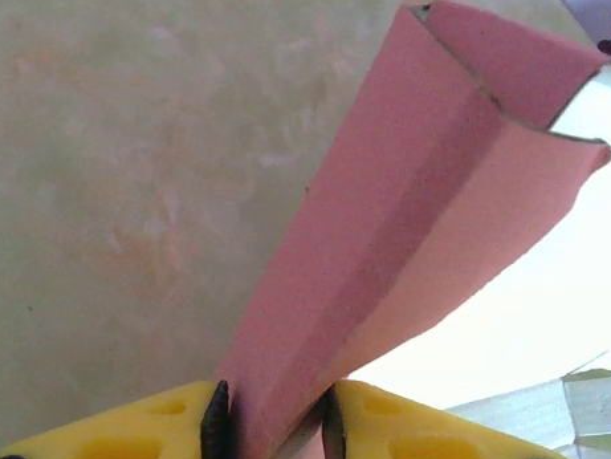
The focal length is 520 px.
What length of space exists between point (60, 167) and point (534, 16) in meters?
0.447

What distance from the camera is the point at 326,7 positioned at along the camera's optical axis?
268 millimetres

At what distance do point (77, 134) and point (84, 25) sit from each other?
4.4cm

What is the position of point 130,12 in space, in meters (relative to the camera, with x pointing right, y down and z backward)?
(-0.065, -0.081, -0.186)

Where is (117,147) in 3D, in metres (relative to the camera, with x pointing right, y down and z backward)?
(-0.061, -0.026, -0.164)

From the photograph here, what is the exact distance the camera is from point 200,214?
17.5 centimetres

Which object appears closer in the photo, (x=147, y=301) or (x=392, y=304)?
(x=392, y=304)

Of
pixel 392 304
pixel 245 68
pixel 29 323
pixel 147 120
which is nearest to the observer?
pixel 392 304

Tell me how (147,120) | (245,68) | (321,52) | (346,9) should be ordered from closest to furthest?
1. (147,120)
2. (245,68)
3. (321,52)
4. (346,9)

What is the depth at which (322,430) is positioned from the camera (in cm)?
9.1

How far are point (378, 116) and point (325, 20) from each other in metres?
0.208

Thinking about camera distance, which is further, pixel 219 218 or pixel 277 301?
pixel 219 218

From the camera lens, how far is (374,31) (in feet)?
0.942

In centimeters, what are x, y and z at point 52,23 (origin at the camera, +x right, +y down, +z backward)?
(-8.4, -6.9, -16.5)

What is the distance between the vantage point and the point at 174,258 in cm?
16.3

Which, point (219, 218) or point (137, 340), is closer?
point (137, 340)

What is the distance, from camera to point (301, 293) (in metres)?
0.079

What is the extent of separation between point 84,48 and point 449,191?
0.505ft

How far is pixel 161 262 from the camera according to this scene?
16.0cm

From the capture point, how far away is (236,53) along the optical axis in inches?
8.41

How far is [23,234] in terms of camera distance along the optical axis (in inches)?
5.39

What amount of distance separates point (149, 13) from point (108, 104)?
0.157ft
